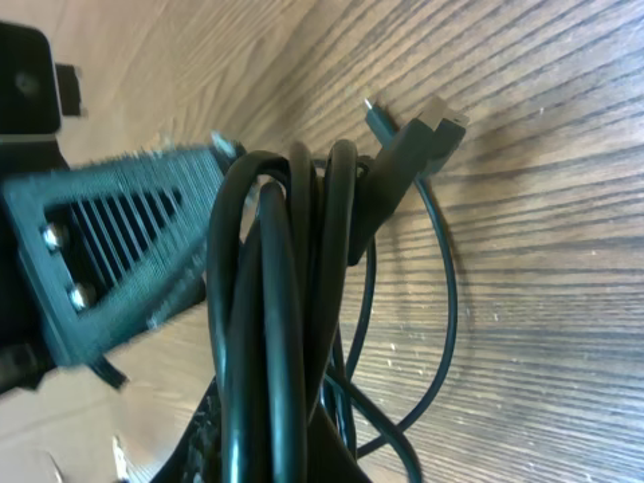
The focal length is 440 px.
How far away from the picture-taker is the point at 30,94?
0.505 ft

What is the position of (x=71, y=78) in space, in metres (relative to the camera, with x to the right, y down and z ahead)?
(-0.108, -0.070, 0.176)

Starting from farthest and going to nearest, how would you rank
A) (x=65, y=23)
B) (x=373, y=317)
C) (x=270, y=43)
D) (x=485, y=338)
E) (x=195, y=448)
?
(x=65, y=23) → (x=270, y=43) → (x=373, y=317) → (x=485, y=338) → (x=195, y=448)

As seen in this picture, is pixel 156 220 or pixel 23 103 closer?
pixel 156 220

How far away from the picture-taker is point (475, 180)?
0.640 ft

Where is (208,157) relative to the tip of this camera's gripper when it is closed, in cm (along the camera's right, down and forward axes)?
(-2.1, -5.7, 2.1)

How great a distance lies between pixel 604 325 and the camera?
0.171 meters

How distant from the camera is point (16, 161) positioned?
157 mm

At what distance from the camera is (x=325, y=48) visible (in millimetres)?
242

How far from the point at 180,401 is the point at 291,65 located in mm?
408

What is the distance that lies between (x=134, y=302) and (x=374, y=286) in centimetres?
14.9

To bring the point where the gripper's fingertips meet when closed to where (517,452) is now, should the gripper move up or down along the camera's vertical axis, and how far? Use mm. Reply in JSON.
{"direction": "down", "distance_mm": 61}

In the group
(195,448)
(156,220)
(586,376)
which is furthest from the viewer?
(586,376)

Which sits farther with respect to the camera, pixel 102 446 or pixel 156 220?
pixel 102 446

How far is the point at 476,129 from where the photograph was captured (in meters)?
0.190

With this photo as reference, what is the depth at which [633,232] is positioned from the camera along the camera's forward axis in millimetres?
159

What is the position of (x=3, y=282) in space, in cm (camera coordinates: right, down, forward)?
(-10.1, 1.3, 12.8)

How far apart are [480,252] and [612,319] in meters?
0.053

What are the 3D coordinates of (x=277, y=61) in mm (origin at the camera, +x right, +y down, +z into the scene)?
(-29, -114, 272)

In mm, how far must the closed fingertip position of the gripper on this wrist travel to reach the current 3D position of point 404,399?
171

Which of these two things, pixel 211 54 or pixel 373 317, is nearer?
pixel 373 317

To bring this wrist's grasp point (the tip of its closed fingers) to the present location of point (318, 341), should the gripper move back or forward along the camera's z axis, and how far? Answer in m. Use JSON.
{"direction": "back", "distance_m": 0.028}

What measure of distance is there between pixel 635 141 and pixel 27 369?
212mm

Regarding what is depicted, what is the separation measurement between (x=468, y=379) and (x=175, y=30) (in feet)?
1.131

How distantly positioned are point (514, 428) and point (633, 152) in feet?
0.409

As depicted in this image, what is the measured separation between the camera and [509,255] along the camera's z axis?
0.191m

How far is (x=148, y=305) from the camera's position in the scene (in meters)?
0.129
